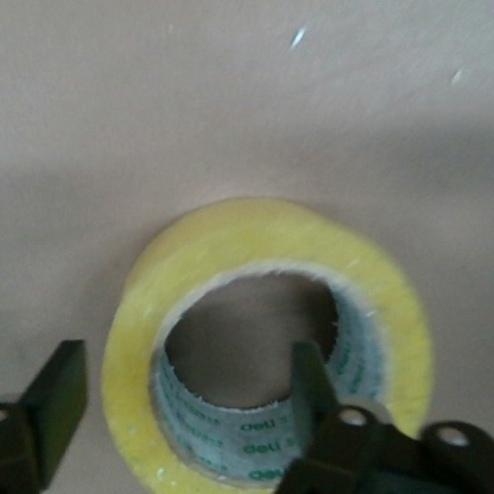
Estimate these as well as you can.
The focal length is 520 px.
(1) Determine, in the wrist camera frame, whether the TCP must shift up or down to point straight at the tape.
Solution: Down
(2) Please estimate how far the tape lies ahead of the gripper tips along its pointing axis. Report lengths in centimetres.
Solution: About 1.1 cm
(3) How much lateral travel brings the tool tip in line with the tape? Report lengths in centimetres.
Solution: 0.2 cm right
